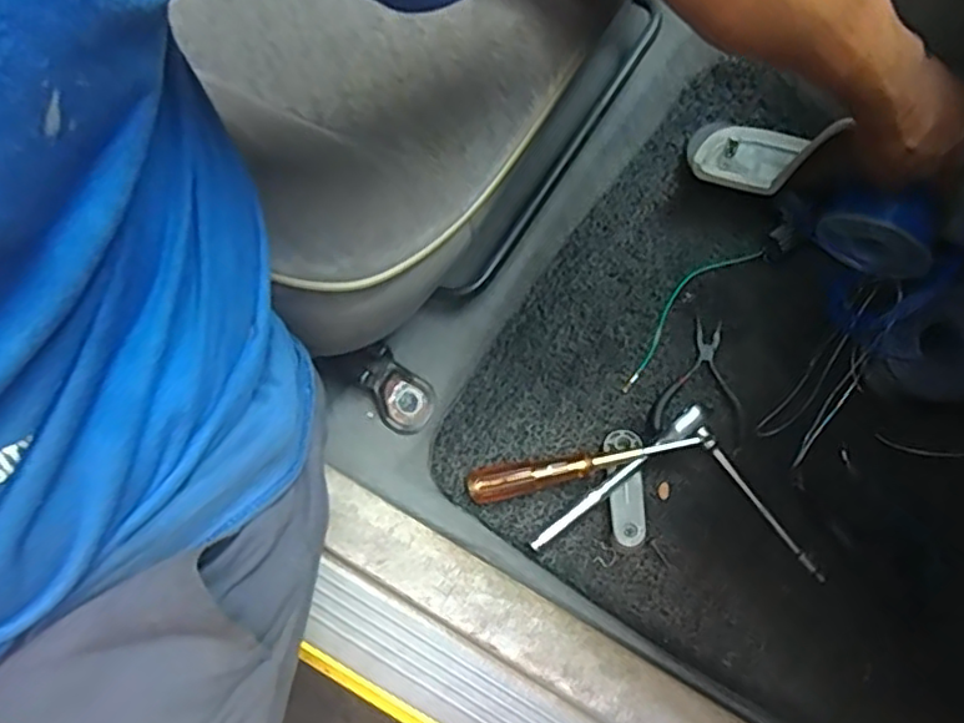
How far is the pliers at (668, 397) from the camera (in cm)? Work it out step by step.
Edge pixels: (696, 317), (739, 447)
True span across the line of sight ≈ 12.3 cm
Span in the image = √((739 − 696)² + (447 − 317)²) = 137 px
Focal length ≈ 720 px
Depth = focal length × true span / span in the image = 720 × 12.3 / 137 = 64.6 cm
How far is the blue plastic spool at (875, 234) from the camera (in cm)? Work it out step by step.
Edge pixels: (813, 234), (939, 234)
True span across the line of sight ≈ 10.7 cm
Span in the image = 939 − 813 = 126 px
Depth = focal length × true span / span in the image = 720 × 10.7 / 126 = 61.1 cm
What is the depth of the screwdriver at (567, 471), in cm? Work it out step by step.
Edge pixels: (468, 495), (692, 438)
True span across the line of sight ≈ 19.9 cm
Span in the image = √((692 − 468)² + (495 − 438)²) = 231 px
Depth = focal length × true span / span in the image = 720 × 19.9 / 231 = 62.0 cm
